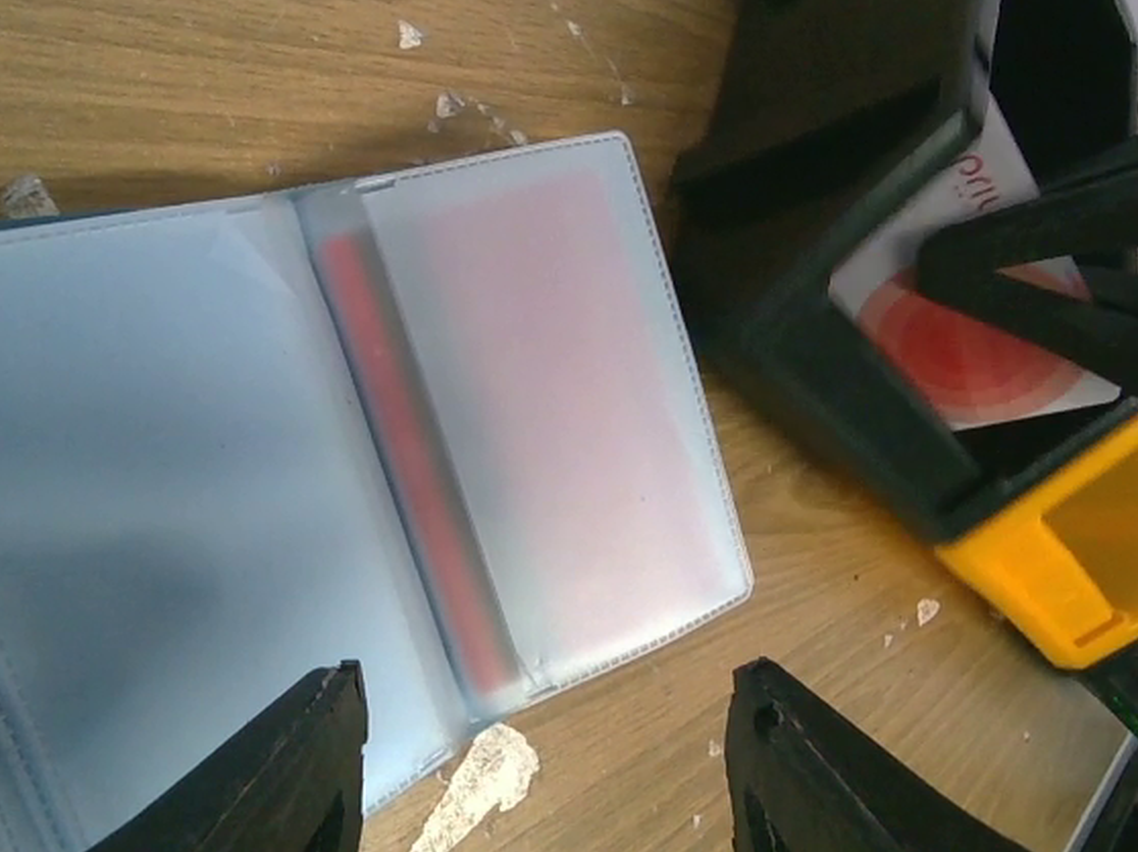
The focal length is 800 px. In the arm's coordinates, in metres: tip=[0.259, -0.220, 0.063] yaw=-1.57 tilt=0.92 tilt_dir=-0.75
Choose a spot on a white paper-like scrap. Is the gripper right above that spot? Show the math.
White paper-like scrap: pixel (472, 787)
Going straight down, the gripper lands at: (369, 682)
Error right in the image ≈ 0.031 m
Error up in the image ≈ -0.023 m
Image right, in the arm's axes = (cos(yaw), sin(yaw)) = (cos(-1.57), sin(-1.57)) = (0.001, -1.000)
Image up, in the arm's axes = (-sin(yaw), cos(yaw)) = (1.000, 0.001)
Move = error right · image right + error up · image up = 0.031 · (0.001, -1.000) + (-0.023) · (1.000, 0.001) = (-0.023, -0.031) m
Goal = tip + move = (0.259, -0.220) + (-0.023, -0.031) = (0.236, -0.251) m
Length of the move = √((-0.023)² + (-0.031)²) = 0.039 m
Lined up (within 0.02 m)? 0.039 ≥ 0.02, so no
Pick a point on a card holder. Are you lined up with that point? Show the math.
Card holder: pixel (523, 400)
Going straight down, the gripper lands at: (369, 682)
Error right in the image ≈ 0.023 m
Error up in the image ≈ 0.047 m
Image right, in the arm's axes = (cos(yaw), sin(yaw)) = (cos(-1.57), sin(-1.57)) = (0.001, -1.000)
Image up, in the arm's axes = (-sin(yaw), cos(yaw)) = (1.000, 0.001)
Move = error right · image right + error up · image up = 0.023 · (0.001, -1.000) + 0.047 · (1.000, 0.001) = (0.047, -0.023) m
Goal = tip + move = (0.259, -0.220) + (0.047, -0.023) = (0.306, -0.243) m
Length of the move = √(0.047² + (-0.023)²) = 0.052 m
Lined up (within 0.02 m)? 0.052 ≥ 0.02, so no
